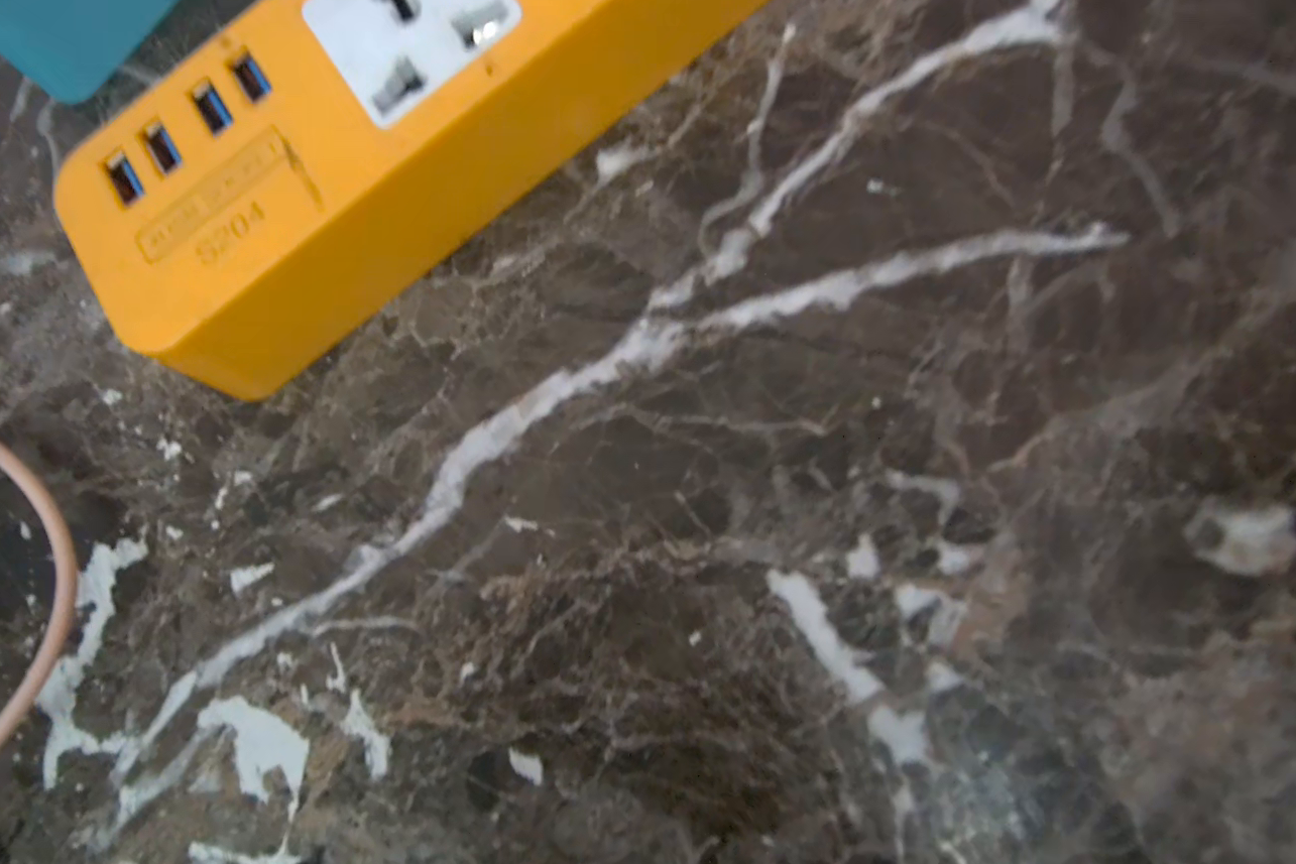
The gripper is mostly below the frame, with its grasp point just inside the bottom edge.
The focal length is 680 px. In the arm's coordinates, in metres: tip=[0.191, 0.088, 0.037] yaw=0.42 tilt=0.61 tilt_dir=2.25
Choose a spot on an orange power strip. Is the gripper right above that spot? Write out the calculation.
Orange power strip: at (421, 101)
Spot straight below the gripper: (619, 753)
Error right in the image ~ -0.035 m
Error up in the image ~ 0.113 m
Image right, in the arm's axes = (cos(yaw), sin(yaw)) = (cos(0.42), sin(0.42)) = (0.913, 0.408)
Image up, in the arm's axes = (-sin(yaw), cos(yaw)) = (-0.408, 0.913)
Move = error right * image right + error up * image up = -0.035 * (0.913, 0.408) + 0.113 * (-0.408, 0.913) = (-0.078, 0.089) m
New position = tip + move = (0.191, 0.088) + (-0.078, 0.089) = (0.113, 0.177) m
Distance to move = sqrt((-0.078)**2 + 0.089**2) = 0.118 m
Lined up (within 0.02 m)? 0.118 >= 0.02, so no
